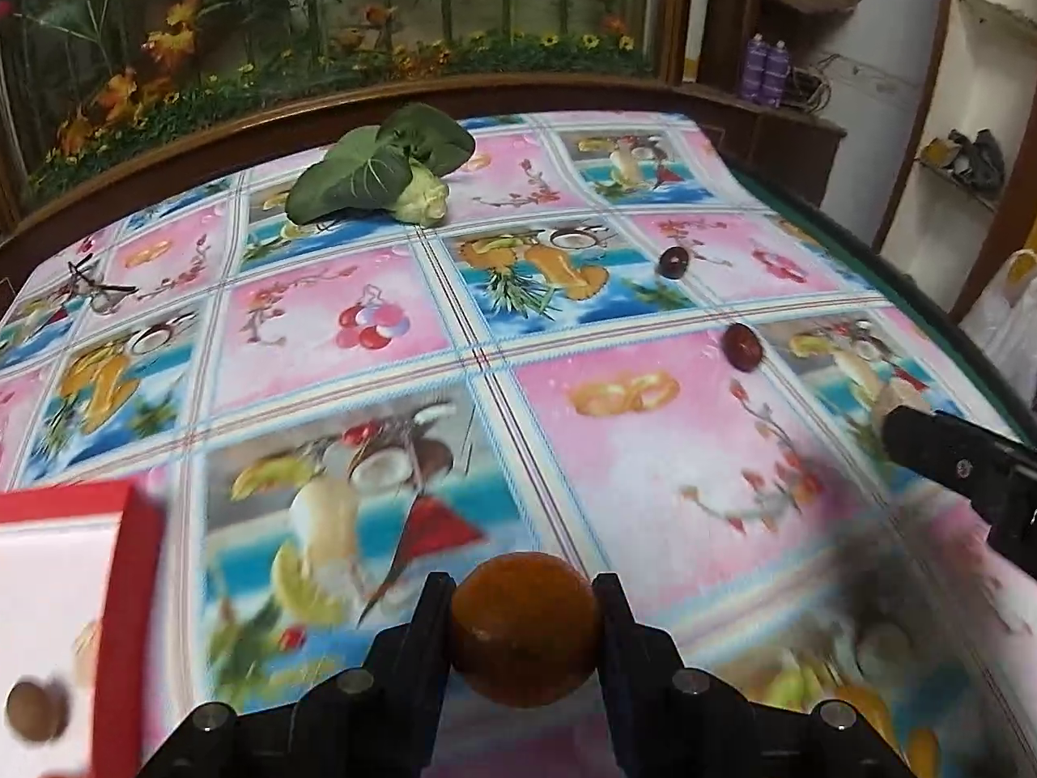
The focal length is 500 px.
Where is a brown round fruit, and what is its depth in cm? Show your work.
Position in the image: (526, 617)
Edges: (452, 631), (601, 628)
Size in pixels = √((601 − 452)² + (631 − 628)²) = 149 px
Real size ≈ 3.1 cm
Distance = focal length × real size ÷ size in pixels = 500 × 3.1 ÷ 149 = 10.4 cm
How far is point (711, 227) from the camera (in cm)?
33.5
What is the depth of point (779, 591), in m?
0.15
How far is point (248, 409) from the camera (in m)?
0.20
